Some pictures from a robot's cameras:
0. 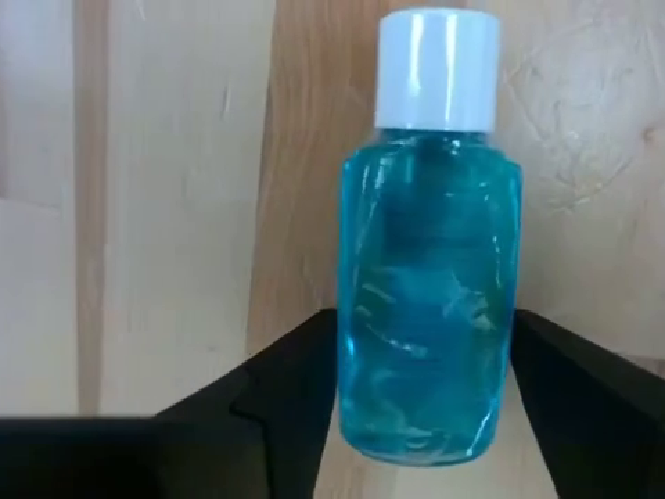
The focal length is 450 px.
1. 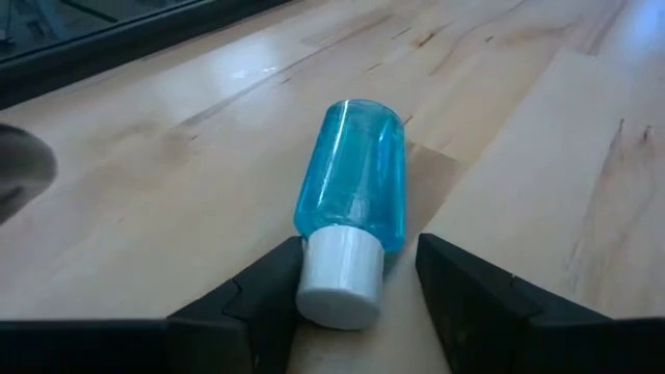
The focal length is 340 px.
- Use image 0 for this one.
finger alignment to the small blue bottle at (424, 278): Left by 0.3 cm, up by 2.4 cm
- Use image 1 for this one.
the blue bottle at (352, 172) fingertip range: 2.7 cm
